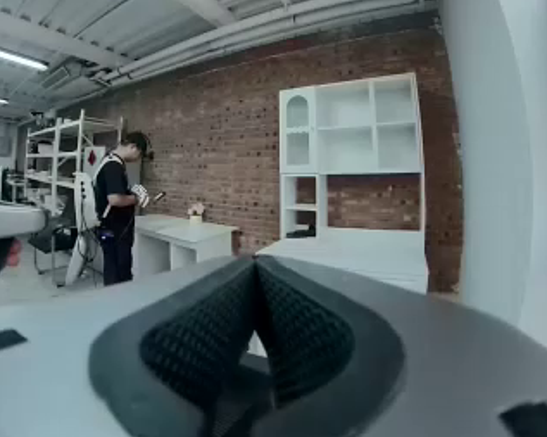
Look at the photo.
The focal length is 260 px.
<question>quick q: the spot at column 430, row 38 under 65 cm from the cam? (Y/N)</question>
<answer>N.</answer>
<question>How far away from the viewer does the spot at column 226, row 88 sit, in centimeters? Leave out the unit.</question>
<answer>238.8</answer>
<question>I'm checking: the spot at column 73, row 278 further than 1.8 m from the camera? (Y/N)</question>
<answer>Y.</answer>
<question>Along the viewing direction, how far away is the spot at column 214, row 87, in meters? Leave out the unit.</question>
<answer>2.455</answer>
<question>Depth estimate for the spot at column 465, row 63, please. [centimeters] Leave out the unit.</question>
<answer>116.6</answer>
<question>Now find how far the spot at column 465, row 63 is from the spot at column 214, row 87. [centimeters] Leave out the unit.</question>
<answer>228.5</answer>
